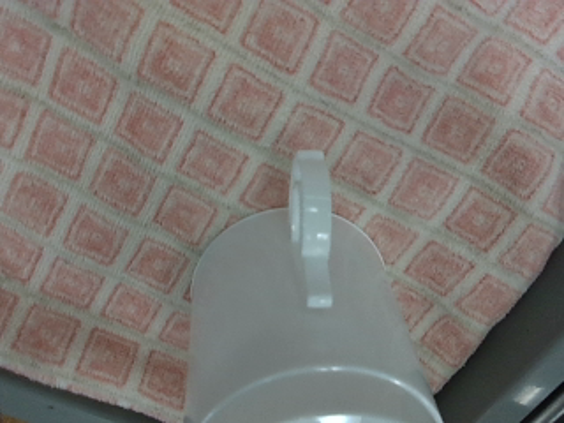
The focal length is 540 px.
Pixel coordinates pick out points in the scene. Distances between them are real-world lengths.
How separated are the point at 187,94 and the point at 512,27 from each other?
9.9 centimetres

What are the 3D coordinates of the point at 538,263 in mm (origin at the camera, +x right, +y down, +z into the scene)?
(86, 18, 188)

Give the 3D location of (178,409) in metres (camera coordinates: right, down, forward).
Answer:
(-0.041, 0.073, 0.197)

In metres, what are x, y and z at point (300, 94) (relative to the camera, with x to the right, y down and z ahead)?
(0.003, -0.035, 0.162)

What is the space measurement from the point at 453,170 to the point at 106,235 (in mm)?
119

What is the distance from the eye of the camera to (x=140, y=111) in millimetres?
166

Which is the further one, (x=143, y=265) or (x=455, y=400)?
(x=455, y=400)

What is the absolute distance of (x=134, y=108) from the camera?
166 mm

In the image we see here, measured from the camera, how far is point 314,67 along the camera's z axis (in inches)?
6.33

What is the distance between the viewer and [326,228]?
5.42 inches

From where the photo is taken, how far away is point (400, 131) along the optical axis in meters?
0.17

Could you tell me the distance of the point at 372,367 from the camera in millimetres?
124

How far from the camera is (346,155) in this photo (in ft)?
0.57

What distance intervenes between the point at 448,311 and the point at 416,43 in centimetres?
9.7

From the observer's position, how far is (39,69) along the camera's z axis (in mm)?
163

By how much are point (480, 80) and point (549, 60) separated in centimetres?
2.1

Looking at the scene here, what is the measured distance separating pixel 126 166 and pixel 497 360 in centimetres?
14.9

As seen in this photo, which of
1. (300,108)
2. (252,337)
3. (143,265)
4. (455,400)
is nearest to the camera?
(252,337)

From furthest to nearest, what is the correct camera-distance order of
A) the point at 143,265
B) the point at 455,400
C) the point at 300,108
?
1. the point at 455,400
2. the point at 143,265
3. the point at 300,108

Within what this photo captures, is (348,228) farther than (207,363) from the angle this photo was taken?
Yes

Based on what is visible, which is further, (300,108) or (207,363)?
(300,108)

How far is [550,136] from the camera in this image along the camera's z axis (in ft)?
0.57

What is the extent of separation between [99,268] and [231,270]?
0.06m
